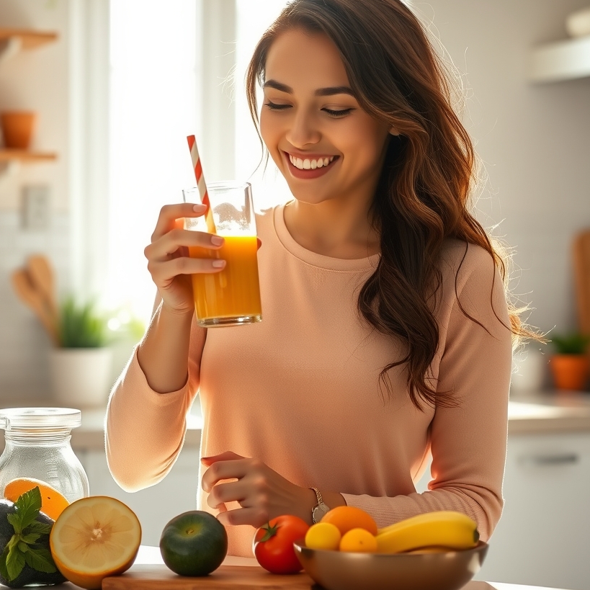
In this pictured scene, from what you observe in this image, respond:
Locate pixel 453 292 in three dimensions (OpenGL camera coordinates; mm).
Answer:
(253, 3, -1728)

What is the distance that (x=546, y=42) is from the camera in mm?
3883

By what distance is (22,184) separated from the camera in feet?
11.0

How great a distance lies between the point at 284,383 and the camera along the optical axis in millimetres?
1687

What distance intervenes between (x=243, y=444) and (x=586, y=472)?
6.09ft

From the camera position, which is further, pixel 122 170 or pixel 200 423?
pixel 122 170

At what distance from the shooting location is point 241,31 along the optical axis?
3.79 meters

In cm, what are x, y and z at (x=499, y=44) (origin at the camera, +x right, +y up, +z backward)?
(72, 89, -382)

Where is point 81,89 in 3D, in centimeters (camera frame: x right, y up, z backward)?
(-72, 70, -366)

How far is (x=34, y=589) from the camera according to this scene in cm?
132

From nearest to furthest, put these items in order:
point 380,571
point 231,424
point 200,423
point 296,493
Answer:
point 380,571, point 296,493, point 231,424, point 200,423

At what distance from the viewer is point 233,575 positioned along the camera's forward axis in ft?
4.37

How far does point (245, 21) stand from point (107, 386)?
1.37 m

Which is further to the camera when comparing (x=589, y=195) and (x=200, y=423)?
(x=589, y=195)

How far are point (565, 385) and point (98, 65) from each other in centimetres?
197

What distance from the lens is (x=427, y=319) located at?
1.69m

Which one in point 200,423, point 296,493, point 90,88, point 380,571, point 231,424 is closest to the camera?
point 380,571

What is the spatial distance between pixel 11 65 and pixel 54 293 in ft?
2.34

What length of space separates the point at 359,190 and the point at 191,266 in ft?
1.57

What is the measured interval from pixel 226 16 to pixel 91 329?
122 centimetres

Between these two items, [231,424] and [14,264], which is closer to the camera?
[231,424]

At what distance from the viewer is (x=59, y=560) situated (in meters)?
1.30

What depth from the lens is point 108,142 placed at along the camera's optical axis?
3.71 m
